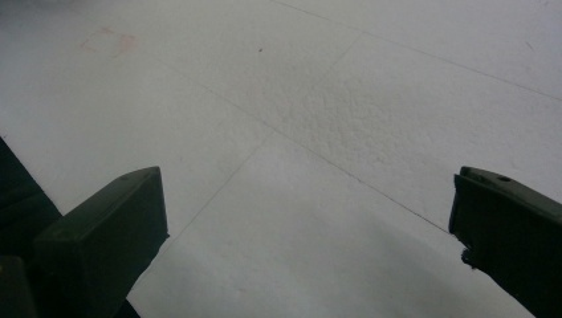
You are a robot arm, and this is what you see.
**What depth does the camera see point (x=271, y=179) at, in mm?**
about 155 millimetres

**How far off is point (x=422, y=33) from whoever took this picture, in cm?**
about 18.7 centimetres

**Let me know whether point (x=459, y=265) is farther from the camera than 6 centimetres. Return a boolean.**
true

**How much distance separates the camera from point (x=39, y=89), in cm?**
about 21.9 centimetres

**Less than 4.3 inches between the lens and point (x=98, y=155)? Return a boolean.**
false

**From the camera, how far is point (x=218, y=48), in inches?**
about 8.2 inches

